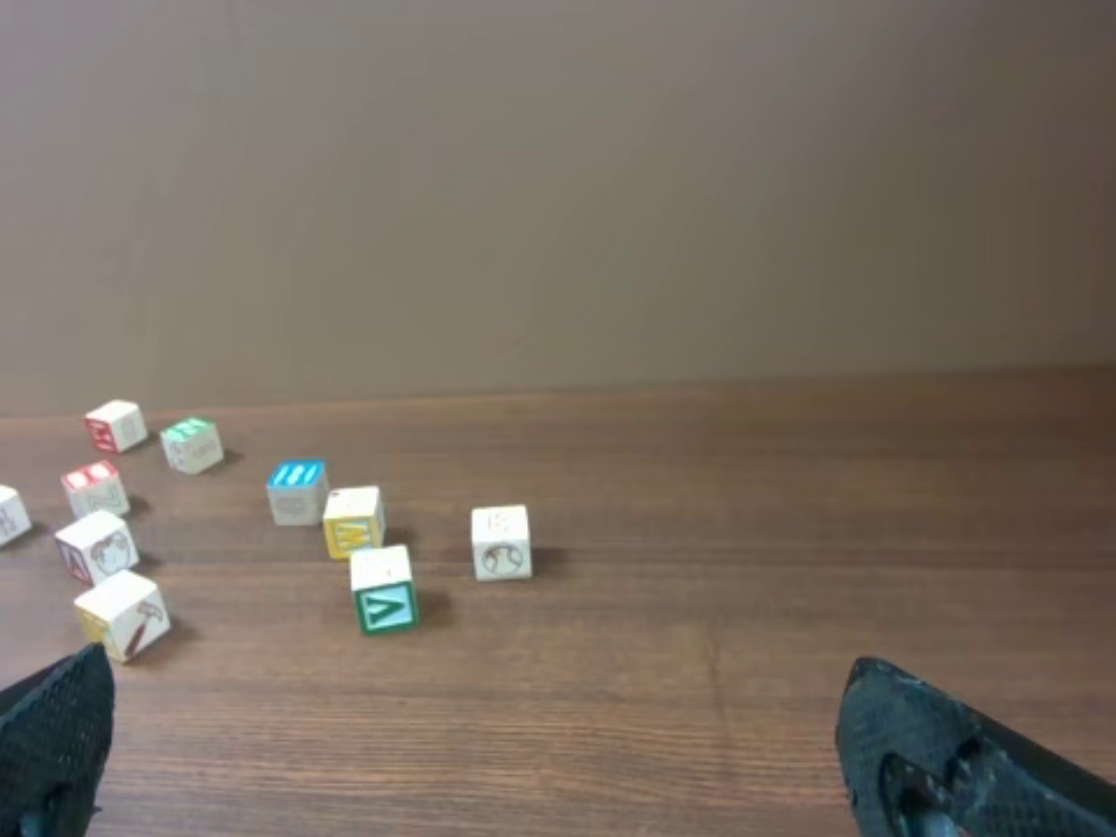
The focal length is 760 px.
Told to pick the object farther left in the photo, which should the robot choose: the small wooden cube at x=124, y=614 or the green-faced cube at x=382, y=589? The small wooden cube
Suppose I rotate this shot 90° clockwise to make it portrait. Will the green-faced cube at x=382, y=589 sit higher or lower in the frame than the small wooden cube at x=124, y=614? Lower
